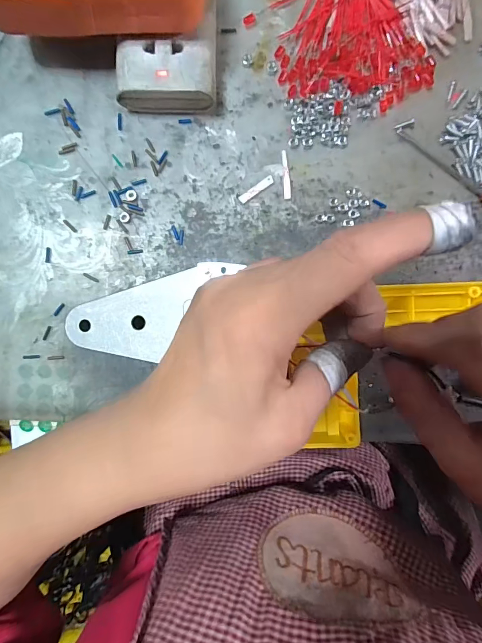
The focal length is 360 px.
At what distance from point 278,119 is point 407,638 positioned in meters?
0.317

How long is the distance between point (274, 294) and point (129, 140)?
19.3 cm

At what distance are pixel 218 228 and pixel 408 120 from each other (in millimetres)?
152

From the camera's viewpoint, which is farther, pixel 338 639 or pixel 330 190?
pixel 330 190

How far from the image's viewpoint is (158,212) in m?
0.247

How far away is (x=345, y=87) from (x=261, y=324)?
0.218 m

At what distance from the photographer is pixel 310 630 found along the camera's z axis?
0.197 metres

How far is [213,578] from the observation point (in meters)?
0.218

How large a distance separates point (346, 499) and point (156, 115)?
12.40 inches

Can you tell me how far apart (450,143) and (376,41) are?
8.6cm

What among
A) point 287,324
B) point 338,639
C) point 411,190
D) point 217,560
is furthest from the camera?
point 411,190

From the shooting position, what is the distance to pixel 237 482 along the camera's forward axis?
351mm

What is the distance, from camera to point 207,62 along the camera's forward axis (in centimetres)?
22.0

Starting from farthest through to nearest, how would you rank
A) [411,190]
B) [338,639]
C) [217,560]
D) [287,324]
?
[411,190] > [217,560] > [338,639] > [287,324]

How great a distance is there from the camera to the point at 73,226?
0.801 feet

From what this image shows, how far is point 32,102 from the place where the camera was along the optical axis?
23.9 cm

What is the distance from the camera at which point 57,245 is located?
0.800 ft

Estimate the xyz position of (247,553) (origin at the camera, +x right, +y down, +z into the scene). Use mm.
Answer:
(3, 152, 239)

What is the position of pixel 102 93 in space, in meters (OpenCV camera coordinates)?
(-0.095, -0.155, 0.241)

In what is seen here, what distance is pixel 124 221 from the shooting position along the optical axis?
245 millimetres

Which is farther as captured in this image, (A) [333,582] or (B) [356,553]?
(B) [356,553]

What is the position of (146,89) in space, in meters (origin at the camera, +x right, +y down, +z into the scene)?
(-0.059, -0.143, 0.218)

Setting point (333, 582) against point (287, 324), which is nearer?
point (287, 324)
